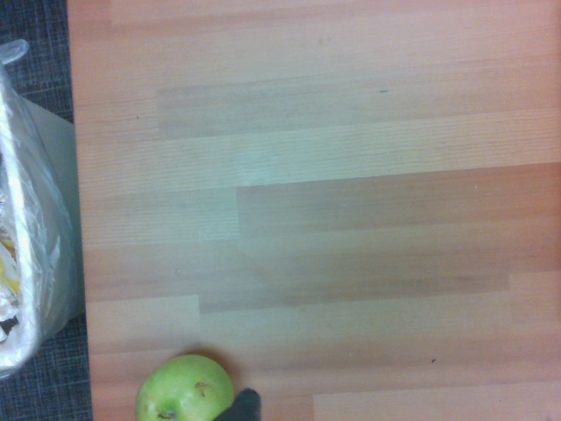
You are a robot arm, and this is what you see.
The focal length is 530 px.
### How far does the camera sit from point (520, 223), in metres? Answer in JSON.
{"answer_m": 0.437}

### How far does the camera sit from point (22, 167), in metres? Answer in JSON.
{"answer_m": 0.450}

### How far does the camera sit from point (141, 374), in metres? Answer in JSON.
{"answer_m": 0.443}

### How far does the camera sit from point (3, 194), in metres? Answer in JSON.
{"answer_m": 0.456}

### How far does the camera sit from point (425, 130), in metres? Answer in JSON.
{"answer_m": 0.443}

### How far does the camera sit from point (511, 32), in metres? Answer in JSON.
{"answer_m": 0.444}

